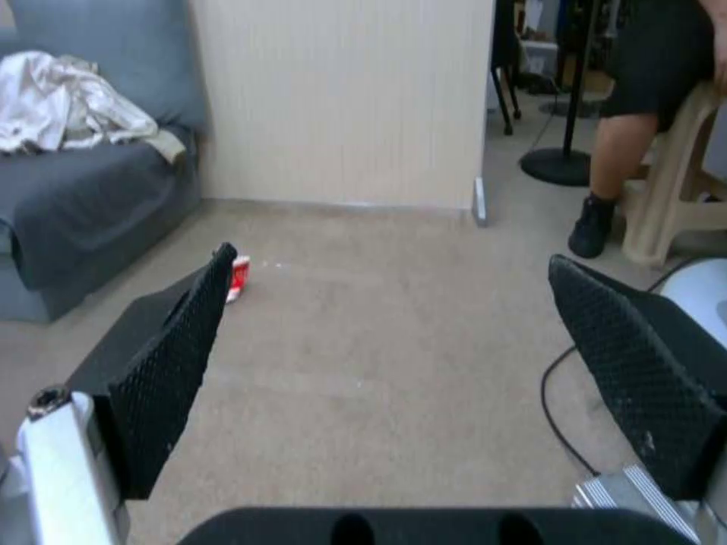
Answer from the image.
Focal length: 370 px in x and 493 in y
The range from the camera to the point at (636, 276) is 1.09 meters.
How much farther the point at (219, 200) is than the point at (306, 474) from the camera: 0.97 meters.
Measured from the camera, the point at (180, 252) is 1.28 meters away.
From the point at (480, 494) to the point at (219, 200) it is 1.39 meters.
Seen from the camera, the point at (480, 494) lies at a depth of 0.61 meters.
